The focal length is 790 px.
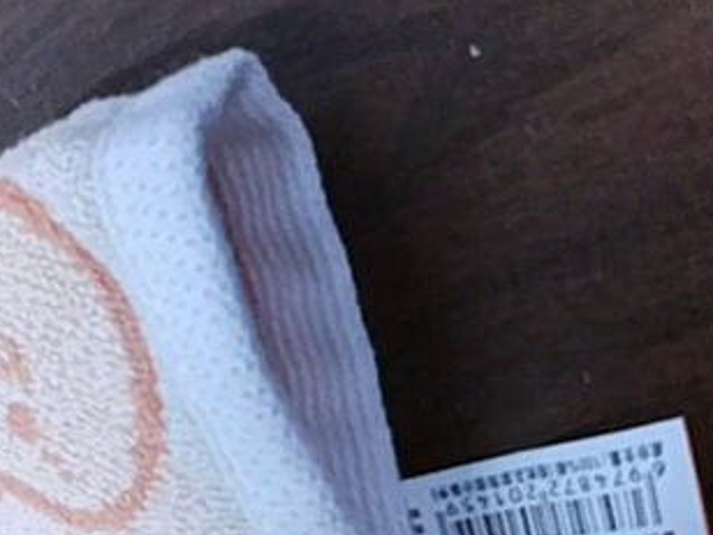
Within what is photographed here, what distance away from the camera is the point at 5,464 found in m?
0.102

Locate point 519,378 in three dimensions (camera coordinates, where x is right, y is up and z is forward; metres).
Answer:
(0.018, -0.012, 0.084)

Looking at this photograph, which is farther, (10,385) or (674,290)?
(10,385)

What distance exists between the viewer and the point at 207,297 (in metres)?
0.080

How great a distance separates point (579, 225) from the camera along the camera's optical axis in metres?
0.081

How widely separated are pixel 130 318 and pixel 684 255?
61mm

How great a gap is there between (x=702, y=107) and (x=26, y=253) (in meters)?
0.080

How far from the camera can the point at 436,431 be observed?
88 millimetres

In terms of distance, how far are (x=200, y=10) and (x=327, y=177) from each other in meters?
0.033

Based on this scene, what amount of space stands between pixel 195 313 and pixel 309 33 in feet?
0.128

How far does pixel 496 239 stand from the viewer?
85 mm

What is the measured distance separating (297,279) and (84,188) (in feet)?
0.089

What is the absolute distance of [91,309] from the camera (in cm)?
9.0

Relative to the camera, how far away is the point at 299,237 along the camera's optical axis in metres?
0.088

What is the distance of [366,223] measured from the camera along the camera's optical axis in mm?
92

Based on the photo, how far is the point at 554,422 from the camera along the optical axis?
8.2cm

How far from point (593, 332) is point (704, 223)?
0.65 inches

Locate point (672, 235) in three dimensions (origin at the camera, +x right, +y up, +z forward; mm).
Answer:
(32, 4, 76)

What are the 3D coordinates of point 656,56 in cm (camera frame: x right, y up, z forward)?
(3.1, 2.3, 7.7)
